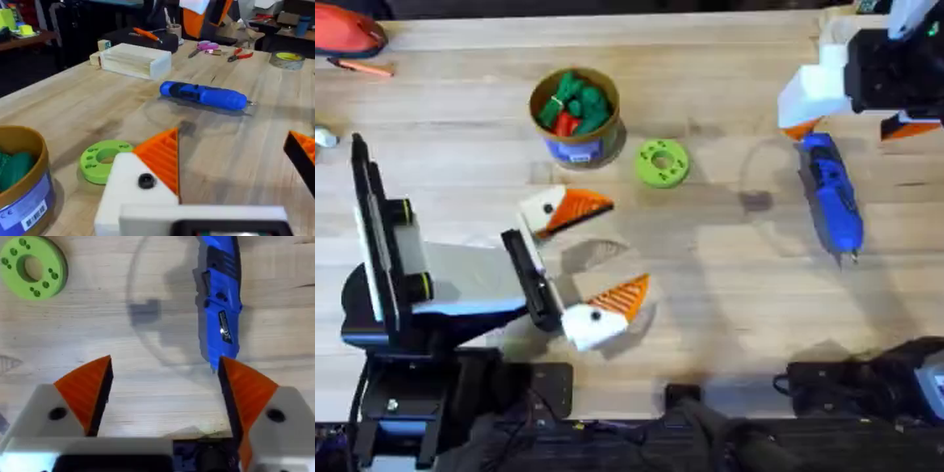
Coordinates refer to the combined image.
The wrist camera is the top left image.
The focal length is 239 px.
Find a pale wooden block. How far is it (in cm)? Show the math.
Position in the image: (135, 60)
Endpoints: (101, 54), (170, 67)
Apparent size = √((170 − 101)² + (67 − 54)²) = 70 px
Physical size ≈ 21.4 cm
Distance from the camera = focal length × physical size ÷ apparent size = 239 × 21.4 ÷ 70 = 73.1 cm
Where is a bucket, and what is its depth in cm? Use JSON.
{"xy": [31, 196], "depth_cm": 25.2}
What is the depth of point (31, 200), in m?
0.255
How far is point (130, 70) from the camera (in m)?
0.703
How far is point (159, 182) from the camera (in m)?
0.133
